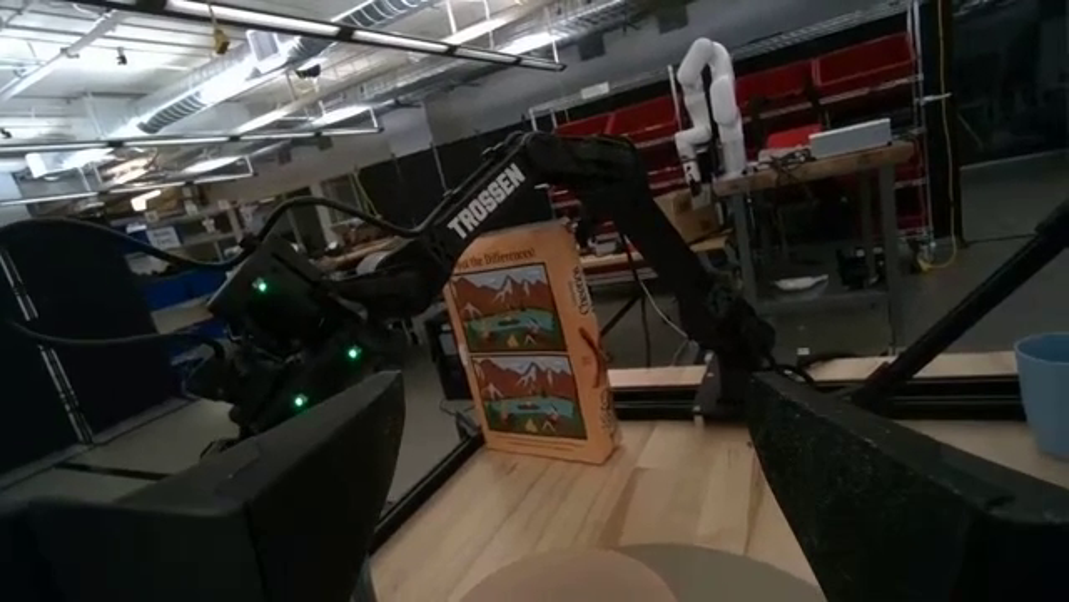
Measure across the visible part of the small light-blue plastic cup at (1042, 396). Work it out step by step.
Physical size ≈ 11.2 cm
Edges: (1042, 335), (1042, 450)
Size in pixels = 450 − 335 = 115 px
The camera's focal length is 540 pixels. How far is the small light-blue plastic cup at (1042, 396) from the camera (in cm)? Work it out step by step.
Distance from the camera = focal length × physical size / size in pixels = 540 × 11.2 / 115 = 52.6 cm
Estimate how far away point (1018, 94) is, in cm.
424.9
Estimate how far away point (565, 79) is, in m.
5.17
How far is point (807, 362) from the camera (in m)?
0.80
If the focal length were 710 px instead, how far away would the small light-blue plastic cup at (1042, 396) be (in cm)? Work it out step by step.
Distance from the camera = focal length × physical size / size in pixels = 710 × 11.2 / 115 = 69.1 cm
